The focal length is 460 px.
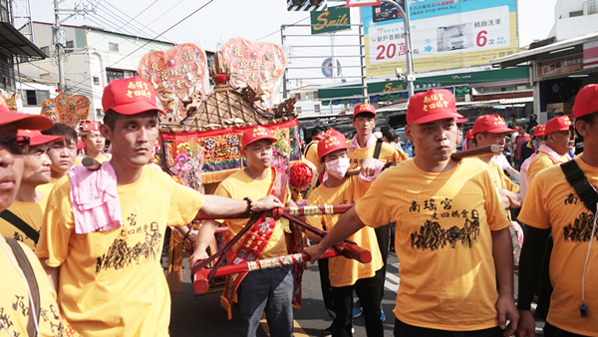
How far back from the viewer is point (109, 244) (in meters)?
2.16

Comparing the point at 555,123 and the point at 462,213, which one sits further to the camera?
the point at 555,123

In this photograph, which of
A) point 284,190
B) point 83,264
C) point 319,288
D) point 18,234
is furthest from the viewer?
point 319,288

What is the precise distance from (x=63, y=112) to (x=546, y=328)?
9.29 meters

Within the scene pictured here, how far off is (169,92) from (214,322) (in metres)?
3.62

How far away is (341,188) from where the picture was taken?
13.4 ft

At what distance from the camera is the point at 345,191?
4090 millimetres

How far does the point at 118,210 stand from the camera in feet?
7.10

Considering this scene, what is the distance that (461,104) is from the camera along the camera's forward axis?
21734 millimetres

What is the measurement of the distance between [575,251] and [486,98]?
34.5m

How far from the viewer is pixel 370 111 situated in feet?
18.2

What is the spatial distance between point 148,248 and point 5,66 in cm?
2446

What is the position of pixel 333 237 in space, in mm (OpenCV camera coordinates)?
(205, 413, 2736)

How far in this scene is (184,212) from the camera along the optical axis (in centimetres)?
262

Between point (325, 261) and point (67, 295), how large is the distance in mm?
2483

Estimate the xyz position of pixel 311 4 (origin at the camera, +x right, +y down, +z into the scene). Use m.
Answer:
(0.52, -6.83, 19.12)

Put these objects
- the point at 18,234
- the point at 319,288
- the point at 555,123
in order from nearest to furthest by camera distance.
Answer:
the point at 18,234 < the point at 555,123 < the point at 319,288

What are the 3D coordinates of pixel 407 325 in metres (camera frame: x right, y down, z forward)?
(0.57, 0.82, 2.40)

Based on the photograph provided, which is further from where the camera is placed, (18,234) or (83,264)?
(18,234)

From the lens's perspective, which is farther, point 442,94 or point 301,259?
point 301,259

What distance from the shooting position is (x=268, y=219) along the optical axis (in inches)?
141

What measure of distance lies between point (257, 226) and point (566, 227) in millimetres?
2103

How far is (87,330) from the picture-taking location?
2.11 metres
